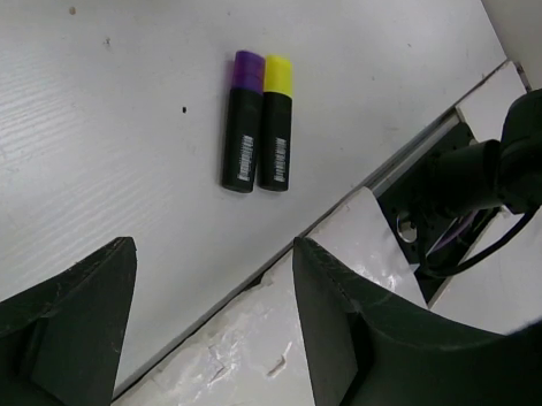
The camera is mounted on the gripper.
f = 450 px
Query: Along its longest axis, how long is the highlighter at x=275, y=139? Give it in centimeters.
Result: 10.5
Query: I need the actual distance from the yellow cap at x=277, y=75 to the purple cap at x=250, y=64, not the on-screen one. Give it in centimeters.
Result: 2.6
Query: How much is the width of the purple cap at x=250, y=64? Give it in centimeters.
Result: 2.3
